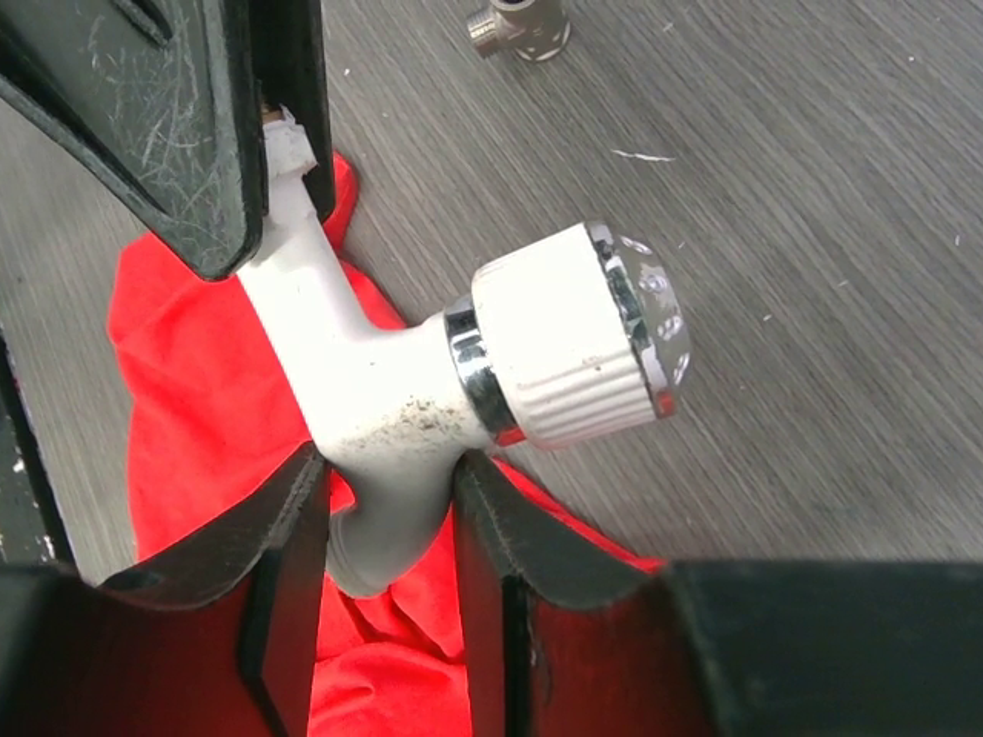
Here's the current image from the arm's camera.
In a straight line, how far is the spout at [381, 530] from the fingertips? -> about 2 cm
